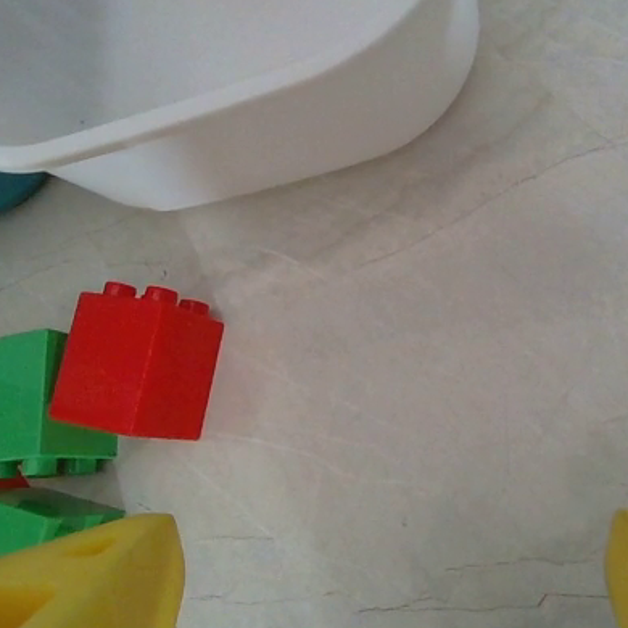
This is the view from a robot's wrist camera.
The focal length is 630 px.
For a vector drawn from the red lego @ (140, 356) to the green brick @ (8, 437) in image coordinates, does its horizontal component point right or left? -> Left.
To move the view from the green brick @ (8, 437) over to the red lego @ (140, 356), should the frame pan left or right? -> Right.
